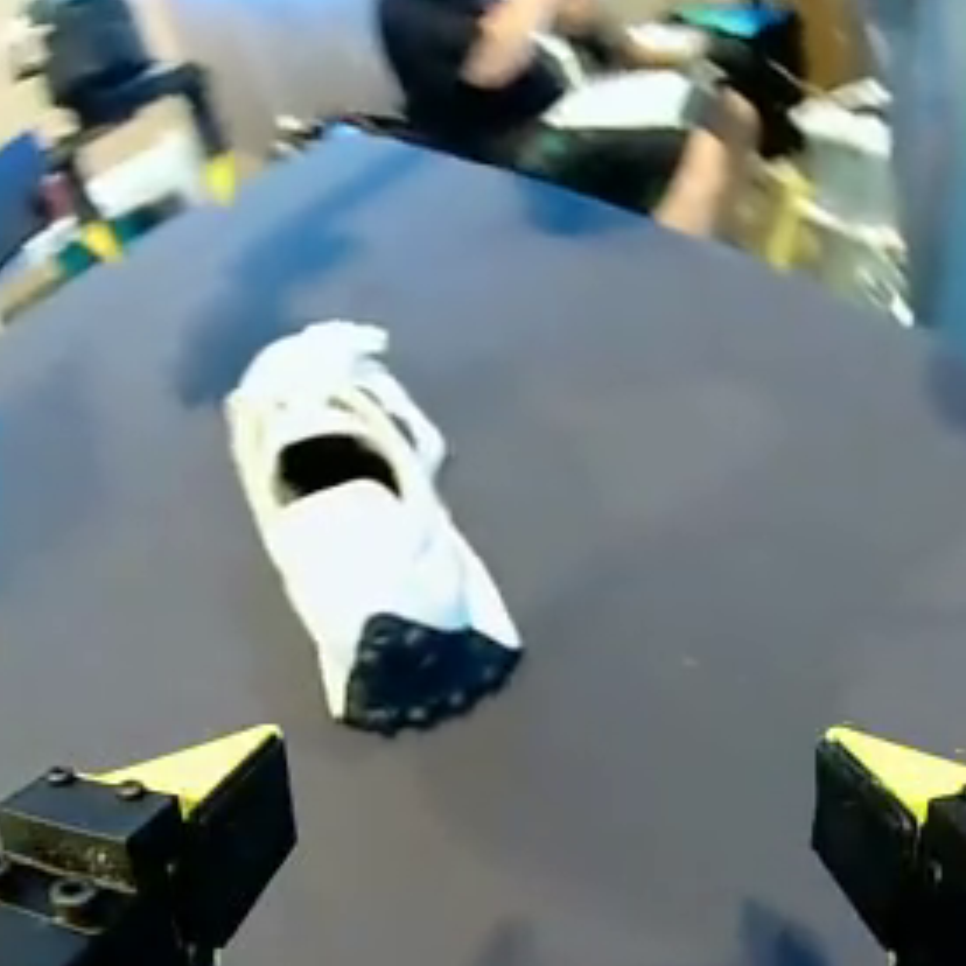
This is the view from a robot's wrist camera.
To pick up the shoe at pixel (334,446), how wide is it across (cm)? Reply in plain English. The width across the shoe at pixel (334,446) works out to 7.5 cm.
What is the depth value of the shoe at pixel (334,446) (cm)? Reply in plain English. The z-distance from the camera to the shoe at pixel (334,446) is 34.4 cm.
